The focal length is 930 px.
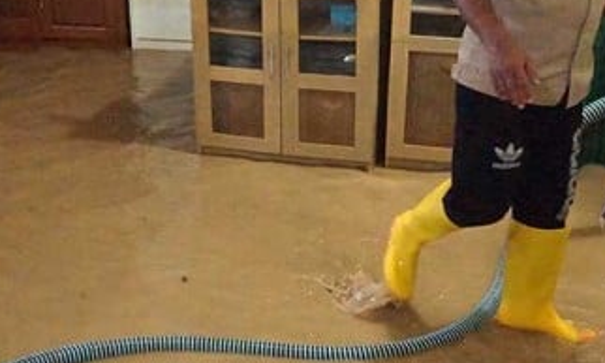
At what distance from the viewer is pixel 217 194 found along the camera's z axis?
3406 mm

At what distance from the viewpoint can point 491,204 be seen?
2.28m

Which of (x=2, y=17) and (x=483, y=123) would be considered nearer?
(x=483, y=123)

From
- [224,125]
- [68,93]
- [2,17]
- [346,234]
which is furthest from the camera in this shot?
[2,17]

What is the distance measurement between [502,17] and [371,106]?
1402mm

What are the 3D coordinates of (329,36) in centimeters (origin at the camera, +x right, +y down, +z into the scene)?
(10, -54, 348)

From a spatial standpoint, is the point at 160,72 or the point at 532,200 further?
the point at 160,72

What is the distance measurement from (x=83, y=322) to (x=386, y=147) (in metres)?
1.53

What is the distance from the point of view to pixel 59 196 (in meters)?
3.36

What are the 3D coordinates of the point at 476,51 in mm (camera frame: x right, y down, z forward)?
(398, -297, 2148)

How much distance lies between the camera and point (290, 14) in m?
3.45

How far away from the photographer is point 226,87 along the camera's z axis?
3.66 metres

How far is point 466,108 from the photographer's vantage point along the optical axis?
7.24 ft

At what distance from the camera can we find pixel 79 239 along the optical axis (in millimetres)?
3035

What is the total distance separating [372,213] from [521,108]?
1.18 m

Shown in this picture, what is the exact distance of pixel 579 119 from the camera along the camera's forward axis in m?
2.27

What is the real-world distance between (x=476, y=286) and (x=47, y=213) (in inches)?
58.6

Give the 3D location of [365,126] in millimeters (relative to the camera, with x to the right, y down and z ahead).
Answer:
(239, -207, 3547)

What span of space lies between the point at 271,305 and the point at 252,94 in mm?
1203

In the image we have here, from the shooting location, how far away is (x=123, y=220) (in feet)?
10.4

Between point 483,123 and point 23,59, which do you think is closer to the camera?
point 483,123

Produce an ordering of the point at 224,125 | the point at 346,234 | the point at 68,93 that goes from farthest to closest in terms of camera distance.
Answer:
the point at 68,93, the point at 224,125, the point at 346,234

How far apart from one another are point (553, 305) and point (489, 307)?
186mm
